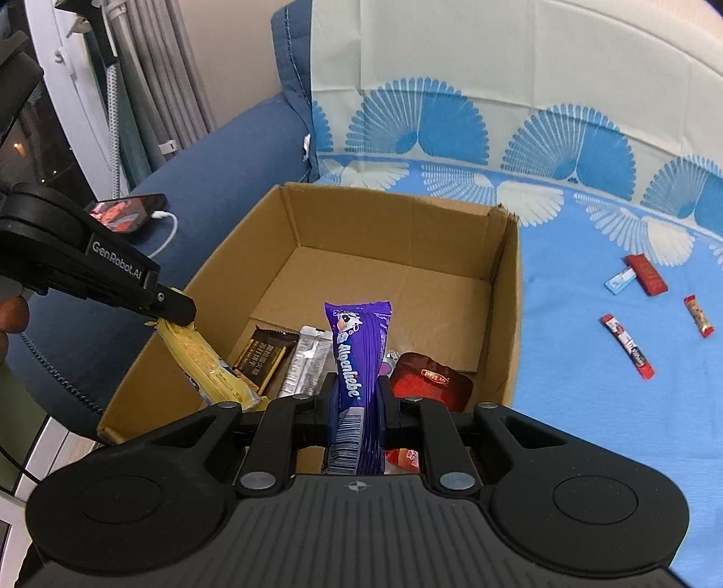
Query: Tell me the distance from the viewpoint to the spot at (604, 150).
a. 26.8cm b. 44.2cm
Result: b.
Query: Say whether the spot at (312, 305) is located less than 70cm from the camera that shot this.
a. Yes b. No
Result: a.
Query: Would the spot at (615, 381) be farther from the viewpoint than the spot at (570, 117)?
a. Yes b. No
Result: b.
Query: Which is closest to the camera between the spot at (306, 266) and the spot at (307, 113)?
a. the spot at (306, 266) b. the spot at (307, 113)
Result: a.
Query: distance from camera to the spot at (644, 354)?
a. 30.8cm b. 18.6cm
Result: a.
